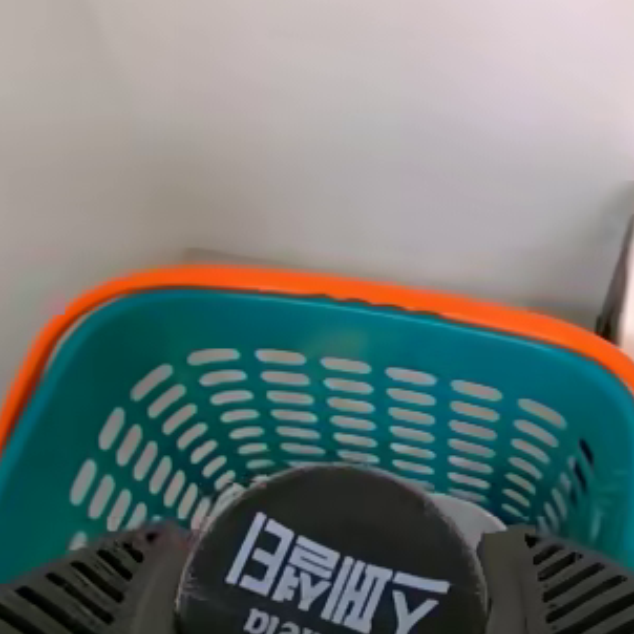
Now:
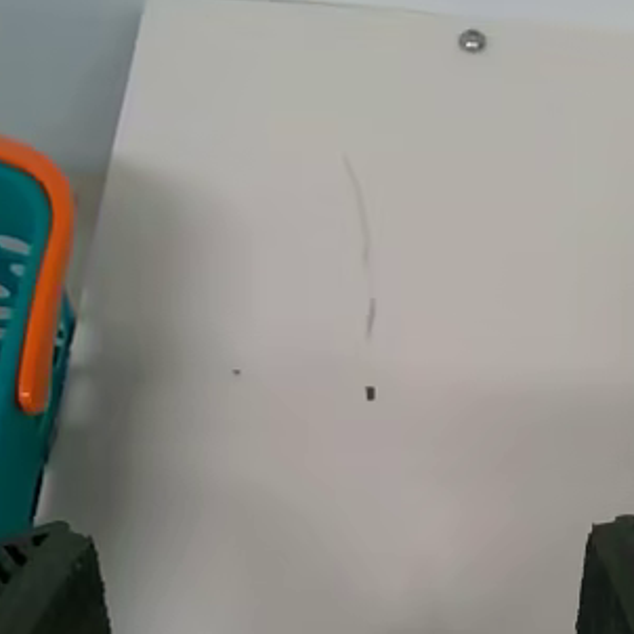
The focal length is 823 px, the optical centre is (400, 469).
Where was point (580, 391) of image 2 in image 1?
out of view
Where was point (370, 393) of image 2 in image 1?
out of view
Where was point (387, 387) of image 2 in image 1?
out of view
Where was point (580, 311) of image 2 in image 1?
out of view
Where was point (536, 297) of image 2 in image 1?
out of view
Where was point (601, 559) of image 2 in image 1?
on the gripper
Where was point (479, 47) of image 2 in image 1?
out of view
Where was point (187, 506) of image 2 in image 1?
out of view
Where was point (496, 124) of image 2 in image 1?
out of view
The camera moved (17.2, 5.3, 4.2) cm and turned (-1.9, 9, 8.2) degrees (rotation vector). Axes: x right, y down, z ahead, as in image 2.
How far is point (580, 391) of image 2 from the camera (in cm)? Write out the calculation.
Match in image 1: out of view, so can't triangulate
Depth ≈ 35.2 cm
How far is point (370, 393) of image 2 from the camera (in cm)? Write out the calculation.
Match in image 1: out of view, so can't triangulate
Depth ≈ 34.7 cm
